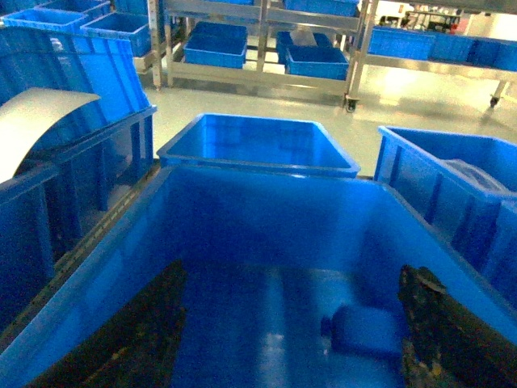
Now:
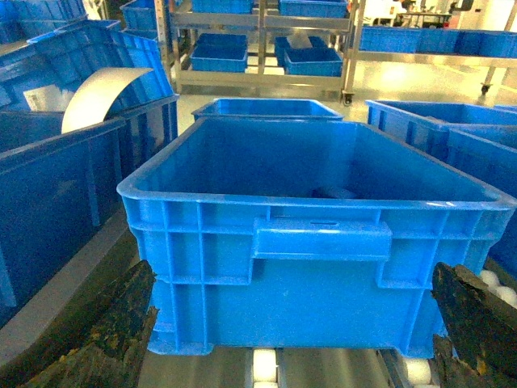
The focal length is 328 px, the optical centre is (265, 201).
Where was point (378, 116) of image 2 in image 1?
[394, 152]
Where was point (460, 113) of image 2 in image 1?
[486, 150]
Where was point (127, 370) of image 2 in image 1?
on the gripper
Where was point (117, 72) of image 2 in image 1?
[48, 99]
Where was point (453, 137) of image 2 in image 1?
[505, 216]
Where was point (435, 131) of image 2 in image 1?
[477, 199]
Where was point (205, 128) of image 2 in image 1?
[174, 180]
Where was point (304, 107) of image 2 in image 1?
[305, 131]
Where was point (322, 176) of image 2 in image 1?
[326, 248]
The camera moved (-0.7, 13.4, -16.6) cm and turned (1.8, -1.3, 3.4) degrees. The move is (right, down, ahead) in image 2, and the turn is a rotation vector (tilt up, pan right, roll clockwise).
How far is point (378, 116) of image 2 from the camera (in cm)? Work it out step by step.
Same point in image 1: (394, 152)
Lens distortion: small
Without the rotation = (394, 152) rotated by (-1.8, 1.3, -3.4) degrees = (399, 154)
Parallax in y = 154 - 116 = 38 px
Pixels from centre = 154 - 201 = -47 px
Depth = (focal length * move down - pixels from centre * move ahead) / parallax = (328 * 13.4 - (-47) * (-16.6)) / 38 = (4395.2 - 780.2) / 38 = 3615 / 38 = 95.1 cm
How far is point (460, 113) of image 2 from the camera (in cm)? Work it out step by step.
Same point in image 1: (486, 150)
Lens distortion: small
Without the rotation = (486, 150) rotated by (-1.8, 1.3, -3.4) degrees = (493, 146)
Parallax in x = 493 - 460 = 33 px
Pixels from centre = 493 - 265 = 228 px
Depth = (focal length * move right - pixels from centre * move ahead) / parallax = (328 * (-0.7) - 228 * (-16.6)) / 33 = (-229.6 - (-3784.8)) / 33 = 3555.2 / 33 = 107.7 cm
